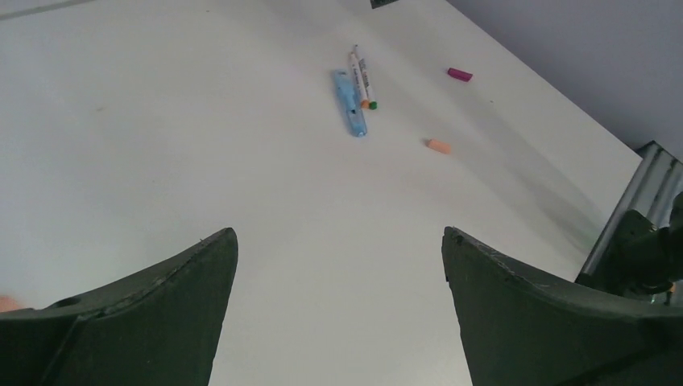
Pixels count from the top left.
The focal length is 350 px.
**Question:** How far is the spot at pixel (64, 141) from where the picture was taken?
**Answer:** Maybe 35.7 cm.

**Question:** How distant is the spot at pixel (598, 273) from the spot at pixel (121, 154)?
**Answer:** My estimate is 59.3 cm.

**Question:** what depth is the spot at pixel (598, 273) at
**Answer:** 44.7 cm or so.

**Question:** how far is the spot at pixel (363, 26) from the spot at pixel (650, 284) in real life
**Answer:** ~55.5 cm

